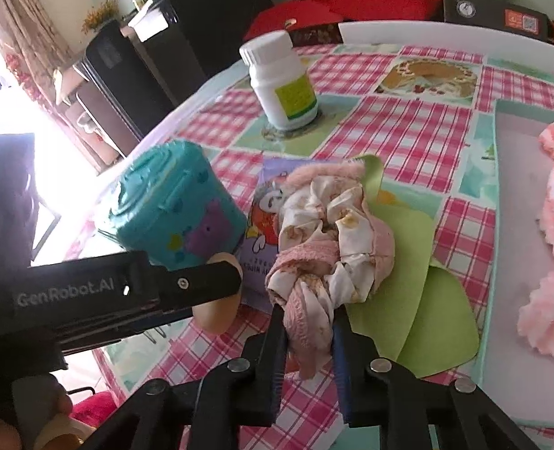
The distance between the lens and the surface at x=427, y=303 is 121 millimeters.
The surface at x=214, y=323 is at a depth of 148 millimeters.
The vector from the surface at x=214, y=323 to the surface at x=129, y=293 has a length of 78 millimeters.
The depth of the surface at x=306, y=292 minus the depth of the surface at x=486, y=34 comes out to -151 millimeters.
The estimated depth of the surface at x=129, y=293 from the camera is 78 millimeters.
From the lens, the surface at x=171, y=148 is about 171 millimeters away.
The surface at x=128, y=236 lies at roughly 141 millimeters from the camera.
